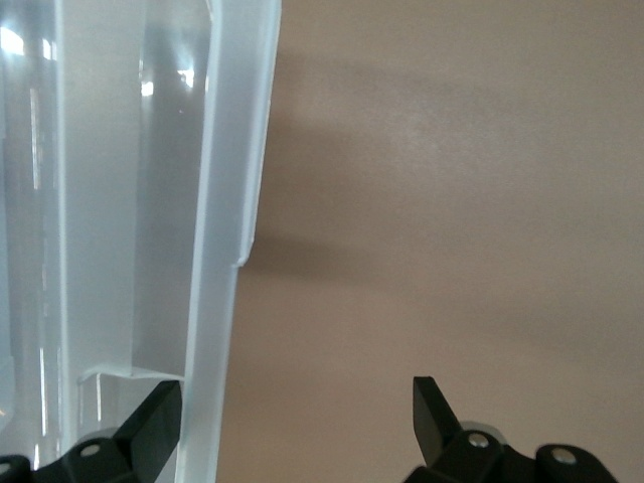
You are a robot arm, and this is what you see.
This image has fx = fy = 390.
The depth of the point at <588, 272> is 306 mm.
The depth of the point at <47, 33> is 273 mm.
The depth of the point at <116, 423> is 242 mm.
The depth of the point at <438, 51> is 268 mm.
